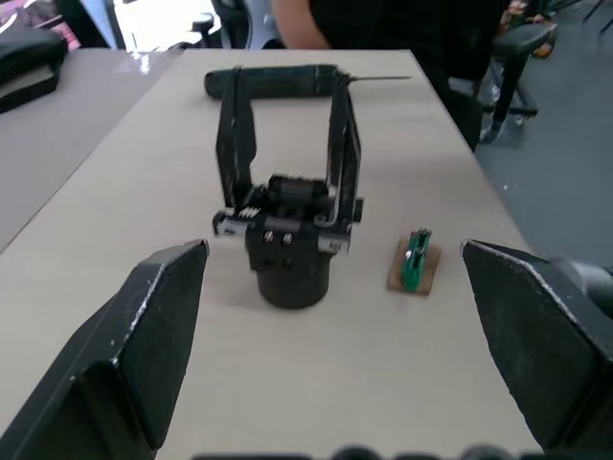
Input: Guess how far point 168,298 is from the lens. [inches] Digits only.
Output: 2.9
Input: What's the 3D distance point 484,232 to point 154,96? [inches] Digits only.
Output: 17.6
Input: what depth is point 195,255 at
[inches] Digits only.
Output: 3.6
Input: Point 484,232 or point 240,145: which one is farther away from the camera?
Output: point 484,232
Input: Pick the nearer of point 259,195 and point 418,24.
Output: point 259,195
